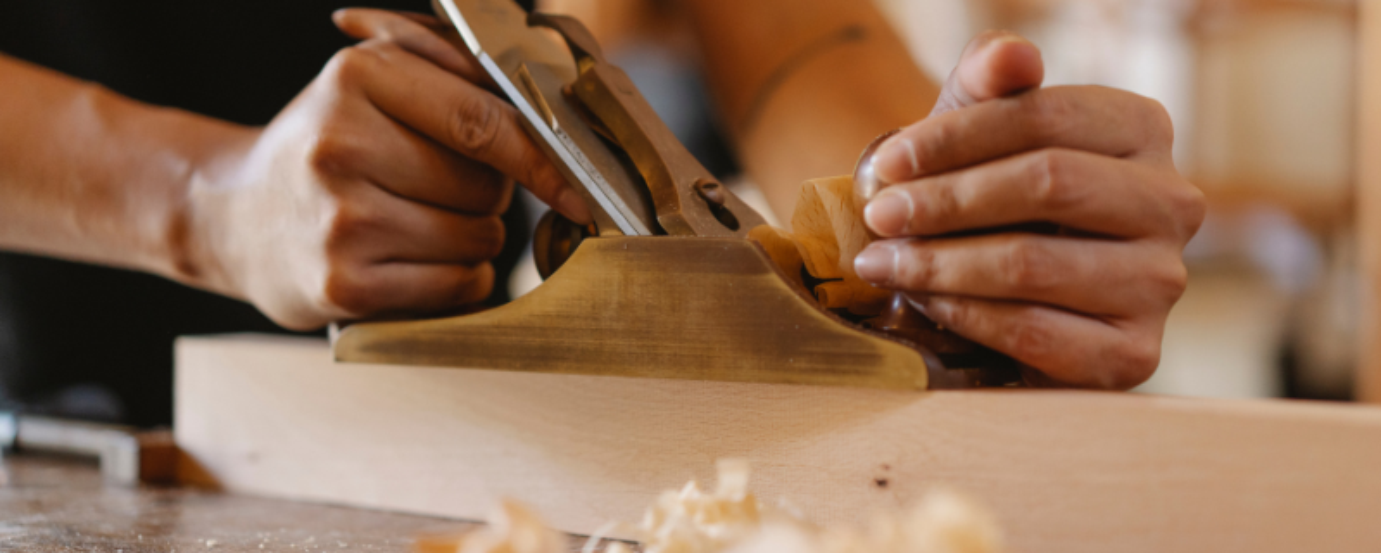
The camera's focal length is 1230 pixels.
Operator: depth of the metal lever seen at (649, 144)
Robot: 417 millimeters
